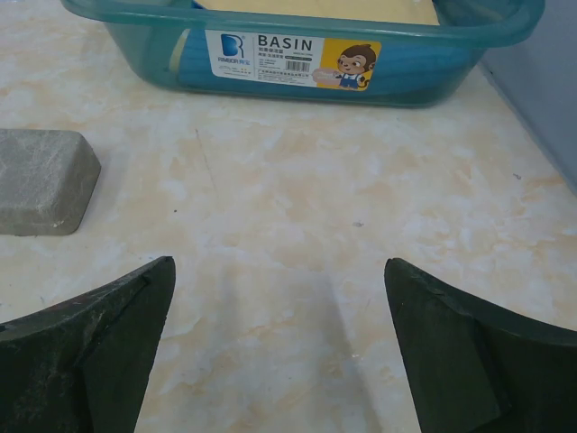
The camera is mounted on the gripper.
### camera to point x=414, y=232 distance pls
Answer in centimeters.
approx. 24.3 centimeters

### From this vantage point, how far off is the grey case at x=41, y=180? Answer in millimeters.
approx. 215 millimeters

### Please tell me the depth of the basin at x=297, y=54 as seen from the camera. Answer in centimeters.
approx. 25.6 centimeters

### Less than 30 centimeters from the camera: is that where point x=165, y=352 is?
yes

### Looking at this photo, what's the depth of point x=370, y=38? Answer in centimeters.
approx. 23.7 centimeters

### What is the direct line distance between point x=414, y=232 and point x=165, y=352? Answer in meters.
approx. 0.175 meters

